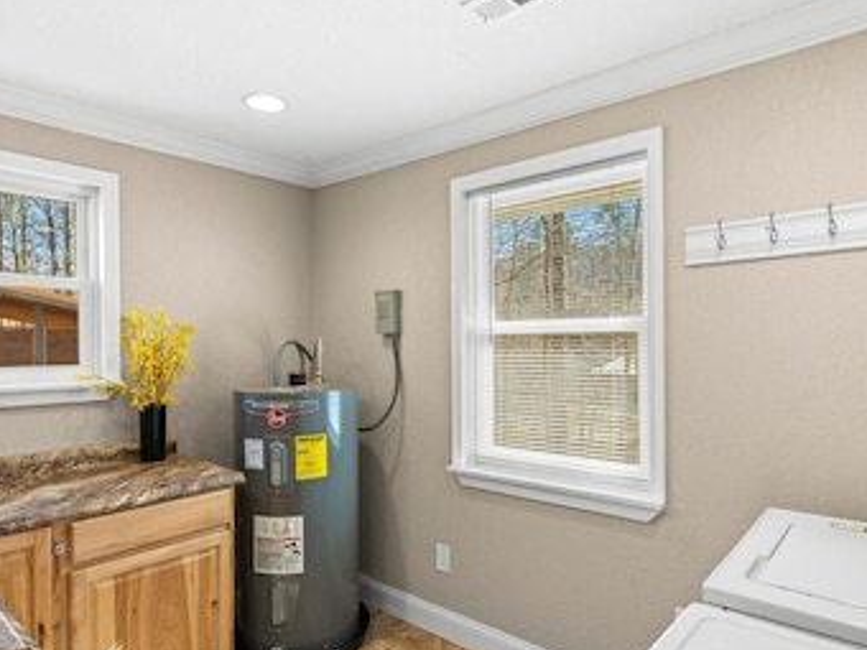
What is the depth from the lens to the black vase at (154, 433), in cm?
258.2
